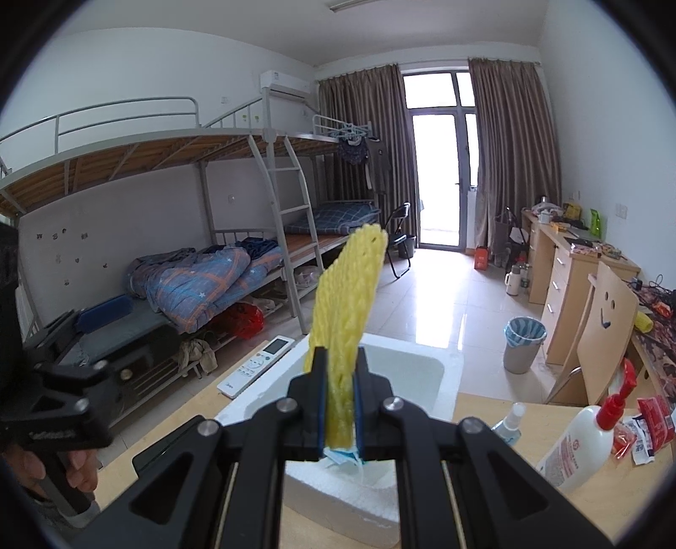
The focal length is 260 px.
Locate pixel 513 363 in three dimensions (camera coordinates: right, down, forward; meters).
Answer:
(1.026, 0.445, 1.216)

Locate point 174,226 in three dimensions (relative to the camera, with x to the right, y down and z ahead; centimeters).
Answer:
(-149.2, -55.7, 196.8)

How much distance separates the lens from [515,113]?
2049mm

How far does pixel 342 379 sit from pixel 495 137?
3479mm

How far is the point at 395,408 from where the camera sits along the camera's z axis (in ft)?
0.237

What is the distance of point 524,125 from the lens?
204.5 cm

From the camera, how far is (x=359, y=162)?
8.431 ft

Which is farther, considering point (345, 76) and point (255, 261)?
point (345, 76)

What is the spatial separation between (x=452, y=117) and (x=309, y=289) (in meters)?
2.918

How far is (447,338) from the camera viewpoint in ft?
5.499

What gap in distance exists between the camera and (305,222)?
10.202ft

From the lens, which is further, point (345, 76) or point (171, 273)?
point (345, 76)

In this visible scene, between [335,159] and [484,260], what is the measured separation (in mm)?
2527

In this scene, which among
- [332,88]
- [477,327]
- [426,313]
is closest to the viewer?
[477,327]

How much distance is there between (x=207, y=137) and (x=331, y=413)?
5.527 ft

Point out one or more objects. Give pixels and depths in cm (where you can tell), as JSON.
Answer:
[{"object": "yellow foam net sleeve", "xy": [348, 295]}, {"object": "small spray bottle", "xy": [508, 424], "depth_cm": 19.1}, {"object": "white pump bottle", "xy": [583, 443]}, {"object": "white foam box", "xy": [406, 372], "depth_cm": 25.1}]

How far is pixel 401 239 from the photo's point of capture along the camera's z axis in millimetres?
2661

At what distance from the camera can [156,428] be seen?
1.037ft
